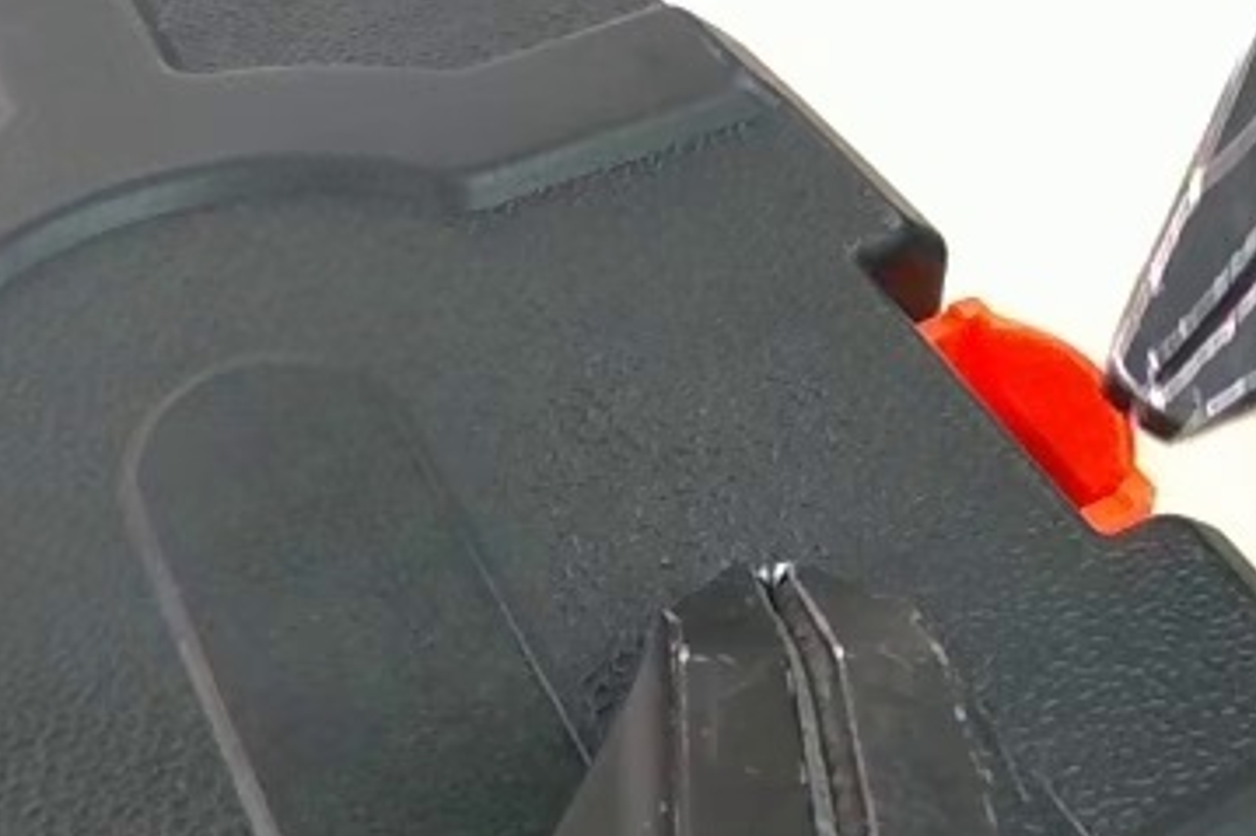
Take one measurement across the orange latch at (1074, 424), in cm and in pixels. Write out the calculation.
True size ≈ 2.6 cm
Edges: (964, 299), (1149, 509)
Apparent size = √((1149 - 964)² + (509 - 299)²) = 280 px
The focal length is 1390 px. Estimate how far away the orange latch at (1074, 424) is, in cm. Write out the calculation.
Distance from the camera = focal length · true size / apparent size = 1390 · 2.6 / 280 = 12.9 cm
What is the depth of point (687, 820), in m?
0.065
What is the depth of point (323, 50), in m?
0.137
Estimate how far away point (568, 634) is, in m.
0.102
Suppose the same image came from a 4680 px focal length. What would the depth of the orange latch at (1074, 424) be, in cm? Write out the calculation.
Distance from the camera = focal length · true size / apparent size = 4680 · 2.6 / 280 = 43.5 cm
